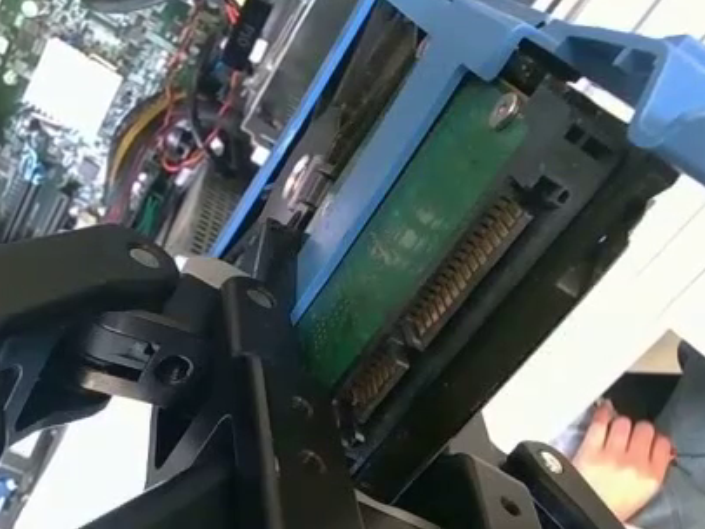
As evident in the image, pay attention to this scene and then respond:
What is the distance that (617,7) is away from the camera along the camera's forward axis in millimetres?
417

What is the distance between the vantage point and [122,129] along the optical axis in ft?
1.161

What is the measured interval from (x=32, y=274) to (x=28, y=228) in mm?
389

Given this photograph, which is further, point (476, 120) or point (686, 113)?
point (476, 120)

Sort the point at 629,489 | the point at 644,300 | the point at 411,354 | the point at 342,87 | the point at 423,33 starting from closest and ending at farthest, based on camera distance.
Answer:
the point at 411,354 < the point at 423,33 < the point at 342,87 < the point at 644,300 < the point at 629,489

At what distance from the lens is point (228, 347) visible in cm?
9.8

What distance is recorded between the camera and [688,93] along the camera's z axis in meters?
0.082

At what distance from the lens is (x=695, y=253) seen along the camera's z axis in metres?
0.499

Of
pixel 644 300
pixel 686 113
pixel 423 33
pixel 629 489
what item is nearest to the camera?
pixel 686 113

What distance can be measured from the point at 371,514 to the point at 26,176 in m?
0.399

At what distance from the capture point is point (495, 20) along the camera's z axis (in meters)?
0.116

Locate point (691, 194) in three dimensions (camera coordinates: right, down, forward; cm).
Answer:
(22.3, -4.6, 47.5)

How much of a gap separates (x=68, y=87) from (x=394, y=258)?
346mm

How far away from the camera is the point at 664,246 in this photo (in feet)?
1.622

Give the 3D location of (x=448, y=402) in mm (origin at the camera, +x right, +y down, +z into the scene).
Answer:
(15, 21, 106)

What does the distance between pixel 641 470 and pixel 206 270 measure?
798 millimetres

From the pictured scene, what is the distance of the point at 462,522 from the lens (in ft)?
0.318

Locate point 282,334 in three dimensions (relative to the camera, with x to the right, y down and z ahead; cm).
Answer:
(-1.1, 1.1, 10.6)

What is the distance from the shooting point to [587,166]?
9.3 cm

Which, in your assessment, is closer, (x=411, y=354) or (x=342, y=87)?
(x=411, y=354)

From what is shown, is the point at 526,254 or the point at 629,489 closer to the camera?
the point at 526,254

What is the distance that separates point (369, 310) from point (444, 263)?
1.6 cm

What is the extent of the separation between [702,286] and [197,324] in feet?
1.618
